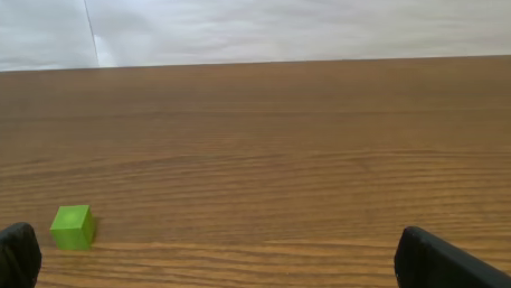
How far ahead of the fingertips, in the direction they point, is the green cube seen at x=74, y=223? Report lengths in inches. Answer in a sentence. Ignoring sideways offset, the green cube seen at x=74, y=223 is ahead of the fingertips along the approach axis by 6 in.
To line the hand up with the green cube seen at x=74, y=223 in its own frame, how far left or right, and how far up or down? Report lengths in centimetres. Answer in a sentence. In the gripper's frame, pointing the fingers straight at the green cube seen at x=74, y=223 calls for a shift of 12 cm left and 14 cm down.
